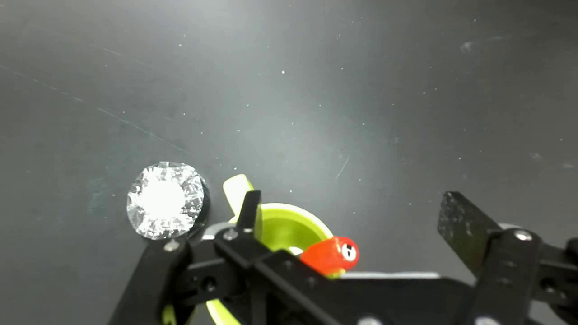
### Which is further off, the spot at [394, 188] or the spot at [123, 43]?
The spot at [123, 43]

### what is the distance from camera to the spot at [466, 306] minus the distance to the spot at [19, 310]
-22.1 cm

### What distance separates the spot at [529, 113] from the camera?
32.0 cm

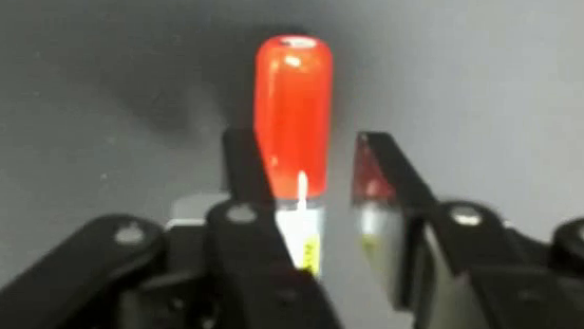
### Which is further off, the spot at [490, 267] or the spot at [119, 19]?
The spot at [119, 19]

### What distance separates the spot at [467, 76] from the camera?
20.2 cm

